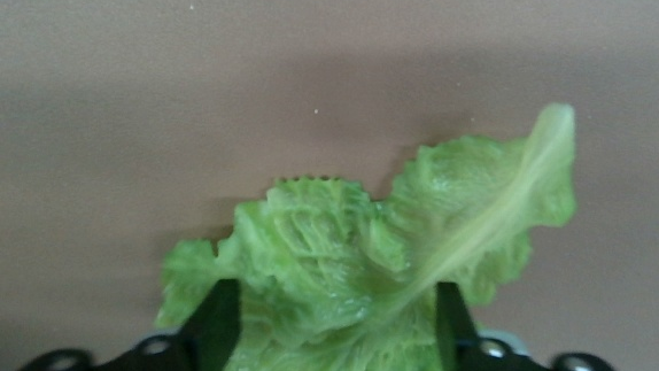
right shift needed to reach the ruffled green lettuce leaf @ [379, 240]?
Yep.
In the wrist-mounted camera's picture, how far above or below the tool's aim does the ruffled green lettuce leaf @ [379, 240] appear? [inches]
1.0 up
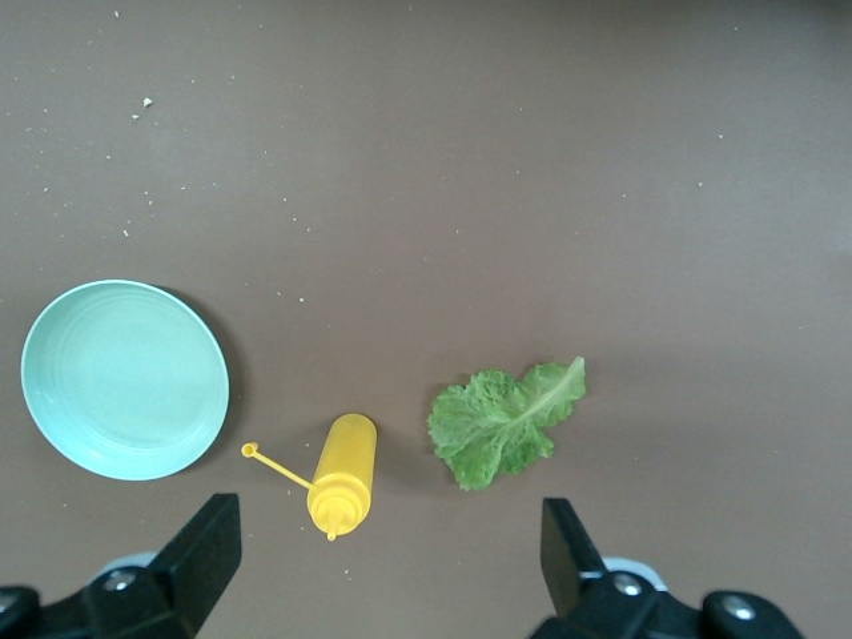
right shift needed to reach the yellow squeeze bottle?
Nope.
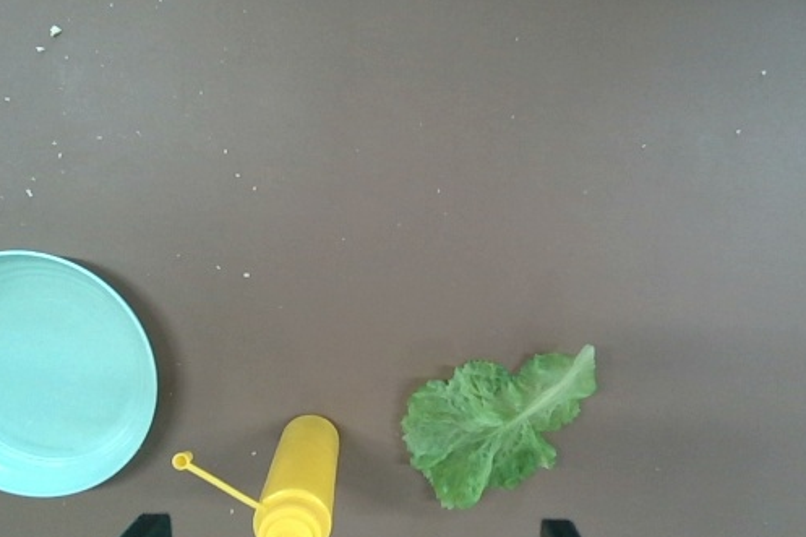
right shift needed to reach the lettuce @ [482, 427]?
Yep.
